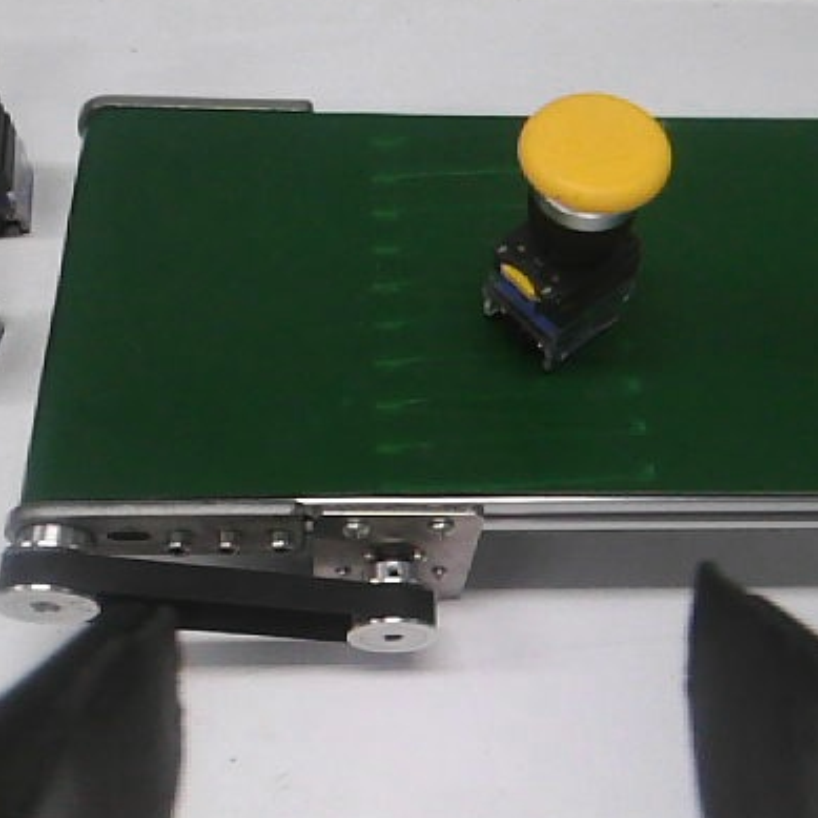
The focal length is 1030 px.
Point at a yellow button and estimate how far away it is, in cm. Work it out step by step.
Pixel: (591, 148)
Endpoints: (518, 152), (669, 152)
Apparent span = 669 − 518 = 151 px
Actual span ≈ 3.8 cm
Distance from the camera = focal length × actual span ÷ apparent span = 1030 × 3.8 ÷ 151 = 25.9 cm
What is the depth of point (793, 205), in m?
0.352
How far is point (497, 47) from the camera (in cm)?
48.3
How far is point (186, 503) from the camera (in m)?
0.286
